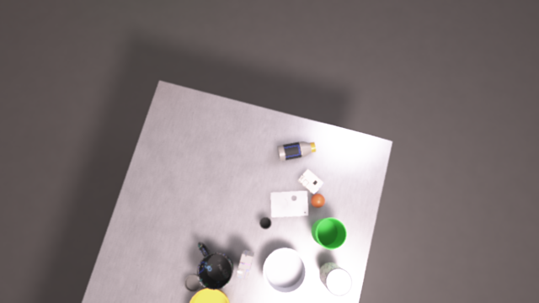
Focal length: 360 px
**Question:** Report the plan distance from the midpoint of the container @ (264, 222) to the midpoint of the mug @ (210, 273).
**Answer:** 17.2 cm

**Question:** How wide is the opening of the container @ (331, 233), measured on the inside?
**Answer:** 7.3 cm

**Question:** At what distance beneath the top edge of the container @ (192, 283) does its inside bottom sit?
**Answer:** 1.4 cm

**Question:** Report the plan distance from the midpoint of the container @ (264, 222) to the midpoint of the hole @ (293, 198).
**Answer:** 10.5 cm

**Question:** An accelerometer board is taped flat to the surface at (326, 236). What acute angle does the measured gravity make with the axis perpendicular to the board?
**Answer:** 0 degrees

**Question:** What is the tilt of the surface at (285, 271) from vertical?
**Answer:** 90 degrees

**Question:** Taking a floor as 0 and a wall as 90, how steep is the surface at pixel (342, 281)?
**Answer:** 0 degrees

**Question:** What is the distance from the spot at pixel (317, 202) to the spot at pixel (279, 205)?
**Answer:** 10.8 cm

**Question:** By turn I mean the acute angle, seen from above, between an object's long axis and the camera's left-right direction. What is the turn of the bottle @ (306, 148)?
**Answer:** 10 degrees

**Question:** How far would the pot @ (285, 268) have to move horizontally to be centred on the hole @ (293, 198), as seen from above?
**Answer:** 19.2 cm

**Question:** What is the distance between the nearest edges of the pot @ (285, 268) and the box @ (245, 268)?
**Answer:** 3.3 cm

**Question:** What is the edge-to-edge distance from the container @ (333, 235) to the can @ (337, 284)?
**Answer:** 4.3 cm

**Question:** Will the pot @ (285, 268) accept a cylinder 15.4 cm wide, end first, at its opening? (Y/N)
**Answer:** N

